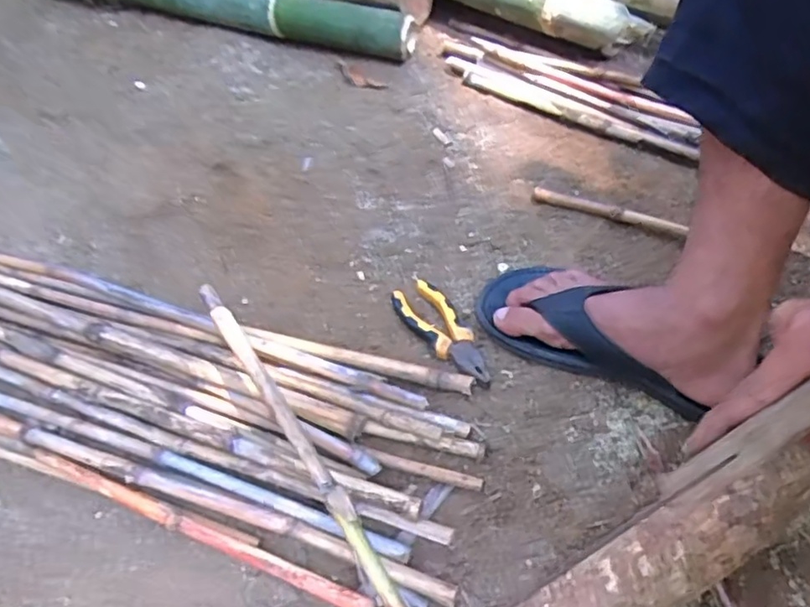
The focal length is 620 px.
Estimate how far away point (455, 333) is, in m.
0.62
